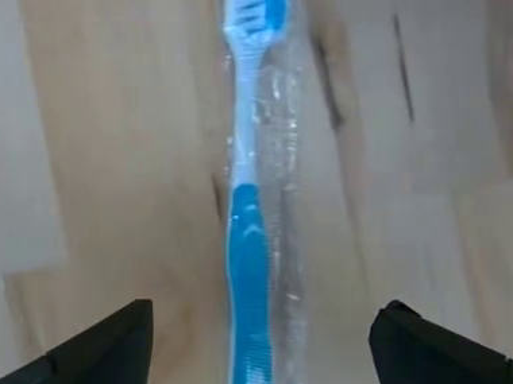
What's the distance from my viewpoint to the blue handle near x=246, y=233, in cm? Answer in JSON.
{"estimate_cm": 11.6}

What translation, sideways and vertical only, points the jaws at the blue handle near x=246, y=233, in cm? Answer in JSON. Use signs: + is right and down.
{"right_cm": -0.4, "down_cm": -1.8}

